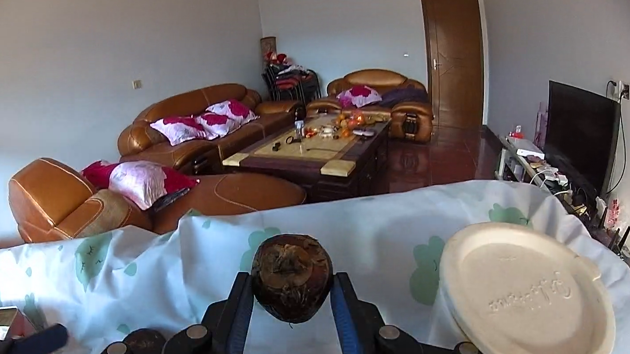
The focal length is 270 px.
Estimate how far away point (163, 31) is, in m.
2.366
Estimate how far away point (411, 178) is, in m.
2.201
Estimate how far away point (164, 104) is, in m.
2.405
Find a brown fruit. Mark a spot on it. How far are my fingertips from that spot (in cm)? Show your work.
Where the fingertips would meet: at (292, 285), depth ≈ 12.9 cm
Brown fruit: at (292, 271), depth ≈ 11.4 cm
Forward = object depth − fingertip depth = 11.4 − 12.9 = -1.5 cm
Right of the fingertips ≈ 0.0 cm
Down from the fingertips ≈ -1.0 cm
Straight-line distance = √(forward² + right² + down²) = √((-1.5)² + 0.0² + (-1.0)²) = 1.8 cm
